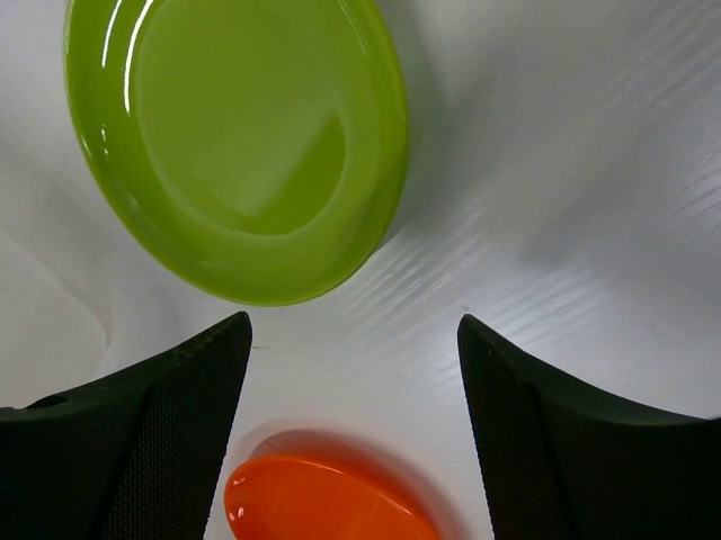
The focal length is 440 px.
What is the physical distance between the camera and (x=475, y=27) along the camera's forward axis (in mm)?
141

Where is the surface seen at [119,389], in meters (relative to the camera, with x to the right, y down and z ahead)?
(-0.047, 0.023, 0.083)

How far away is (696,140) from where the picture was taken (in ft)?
0.44

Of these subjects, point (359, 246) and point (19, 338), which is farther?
point (19, 338)

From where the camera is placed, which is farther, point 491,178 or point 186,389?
point 491,178

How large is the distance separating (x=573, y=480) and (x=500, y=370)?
3.6cm

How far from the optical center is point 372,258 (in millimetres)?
189

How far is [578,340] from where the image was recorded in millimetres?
172

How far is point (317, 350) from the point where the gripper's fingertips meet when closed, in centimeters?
7.9

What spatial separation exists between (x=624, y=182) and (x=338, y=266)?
106 mm

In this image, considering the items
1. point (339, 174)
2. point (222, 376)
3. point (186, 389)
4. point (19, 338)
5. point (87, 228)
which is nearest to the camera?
point (186, 389)

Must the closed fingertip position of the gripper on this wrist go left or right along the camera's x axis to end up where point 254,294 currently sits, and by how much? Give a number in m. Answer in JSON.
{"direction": "left", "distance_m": 0.047}

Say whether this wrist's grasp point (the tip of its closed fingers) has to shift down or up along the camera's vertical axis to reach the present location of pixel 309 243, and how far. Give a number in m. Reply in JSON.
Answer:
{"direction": "up", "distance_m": 0.029}

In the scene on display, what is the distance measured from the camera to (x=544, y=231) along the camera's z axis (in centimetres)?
16.0

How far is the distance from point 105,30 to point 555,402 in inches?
8.15

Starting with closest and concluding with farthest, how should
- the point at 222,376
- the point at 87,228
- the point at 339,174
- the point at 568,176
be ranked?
the point at 222,376
the point at 568,176
the point at 339,174
the point at 87,228

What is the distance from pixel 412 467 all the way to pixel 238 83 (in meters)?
0.20

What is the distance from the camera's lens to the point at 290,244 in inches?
7.54

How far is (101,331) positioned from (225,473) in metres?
0.12

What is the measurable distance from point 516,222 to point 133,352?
0.24m

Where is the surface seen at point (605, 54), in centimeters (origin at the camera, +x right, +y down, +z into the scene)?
(7.1, -6.4, 13.2)

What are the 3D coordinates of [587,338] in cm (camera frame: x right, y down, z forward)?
(8.4, 2.8, 17.0)

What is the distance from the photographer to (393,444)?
230mm

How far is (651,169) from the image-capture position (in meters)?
0.14

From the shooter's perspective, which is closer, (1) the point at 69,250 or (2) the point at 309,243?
(2) the point at 309,243

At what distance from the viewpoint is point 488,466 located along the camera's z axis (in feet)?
0.36

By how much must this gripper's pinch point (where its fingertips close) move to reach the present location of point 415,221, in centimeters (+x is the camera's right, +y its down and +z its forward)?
(2.3, -3.7, 2.6)
